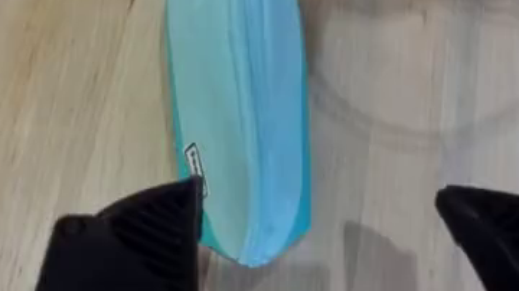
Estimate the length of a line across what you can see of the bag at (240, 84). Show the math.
Physical size ≈ 8.3 cm
Edge pixels: (172, 91), (305, 79)
Size in pixels = √((305 - 172)² + (91 - 79)²) = 134 px
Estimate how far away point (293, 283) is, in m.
0.324
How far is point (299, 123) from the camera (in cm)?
28.0
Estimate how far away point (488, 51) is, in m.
0.387
